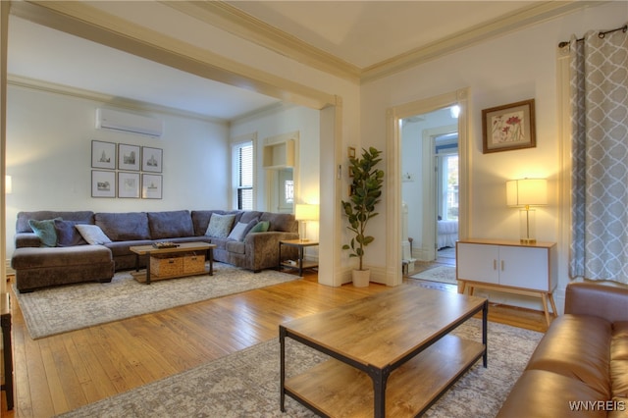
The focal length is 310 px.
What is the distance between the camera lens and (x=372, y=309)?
6.27 feet

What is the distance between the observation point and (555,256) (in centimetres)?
286

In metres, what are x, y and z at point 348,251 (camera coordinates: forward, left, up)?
(4.48, -0.50, -0.61)

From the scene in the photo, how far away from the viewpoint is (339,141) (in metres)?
4.22

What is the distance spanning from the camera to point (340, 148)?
13.9 ft

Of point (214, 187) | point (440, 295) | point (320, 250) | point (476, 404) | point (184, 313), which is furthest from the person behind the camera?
point (214, 187)

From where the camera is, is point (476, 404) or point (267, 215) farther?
point (267, 215)

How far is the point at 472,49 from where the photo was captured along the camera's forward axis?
3445mm

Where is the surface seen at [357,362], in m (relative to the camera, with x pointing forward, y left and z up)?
(1.28, -0.18, -0.62)

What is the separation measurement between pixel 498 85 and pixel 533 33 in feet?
1.68

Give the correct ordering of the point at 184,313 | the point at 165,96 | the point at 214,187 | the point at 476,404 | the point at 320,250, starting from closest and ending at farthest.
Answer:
1. the point at 476,404
2. the point at 184,313
3. the point at 320,250
4. the point at 165,96
5. the point at 214,187

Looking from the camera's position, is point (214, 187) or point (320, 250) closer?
point (320, 250)

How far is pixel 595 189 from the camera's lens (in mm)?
2656

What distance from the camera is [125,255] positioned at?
4930mm

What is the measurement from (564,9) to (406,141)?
349 centimetres

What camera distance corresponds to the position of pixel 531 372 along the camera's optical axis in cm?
121

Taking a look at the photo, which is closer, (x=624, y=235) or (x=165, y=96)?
(x=624, y=235)

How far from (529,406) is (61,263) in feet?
15.9

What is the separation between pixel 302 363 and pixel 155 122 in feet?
18.5

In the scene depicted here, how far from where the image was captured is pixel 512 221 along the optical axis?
10.5 ft

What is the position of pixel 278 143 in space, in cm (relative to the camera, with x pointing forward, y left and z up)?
(625, 71, 130)

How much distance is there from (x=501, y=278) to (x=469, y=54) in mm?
2416

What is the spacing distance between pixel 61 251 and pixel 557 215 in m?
5.59
